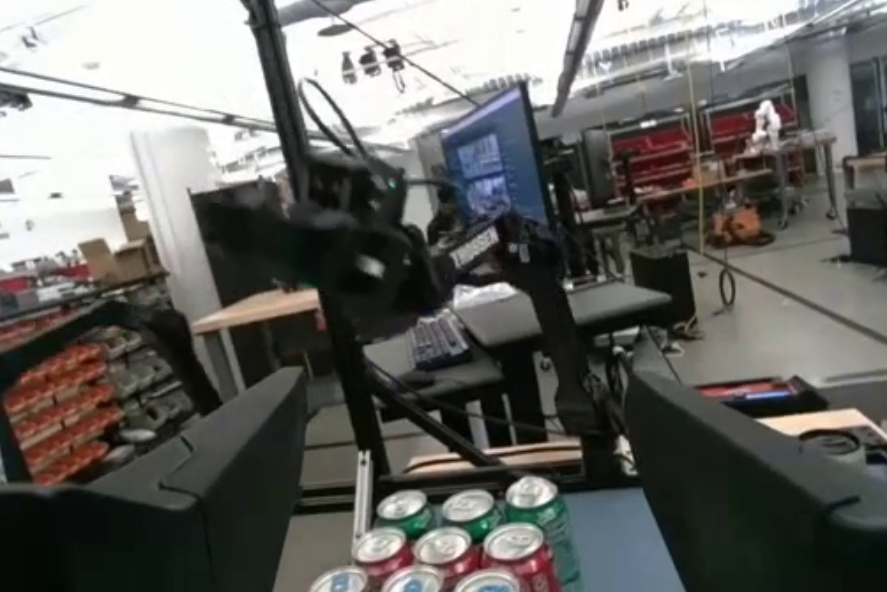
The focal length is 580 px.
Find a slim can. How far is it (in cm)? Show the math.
Location: (536, 506)
Opposite edges: (516, 481), (580, 572)
Size in the image = √((580 - 516)² + (572 - 481)²) = 111 px
Physical size ≈ 11.3 cm
Distance from the camera = focal length × physical size / size in the image = 580 × 11.3 / 111 = 59.0 cm
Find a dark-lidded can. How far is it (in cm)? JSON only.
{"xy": [470, 509], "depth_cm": 58.7}
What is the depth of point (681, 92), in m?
5.09
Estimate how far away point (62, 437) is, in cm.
244.6
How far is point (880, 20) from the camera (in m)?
4.75
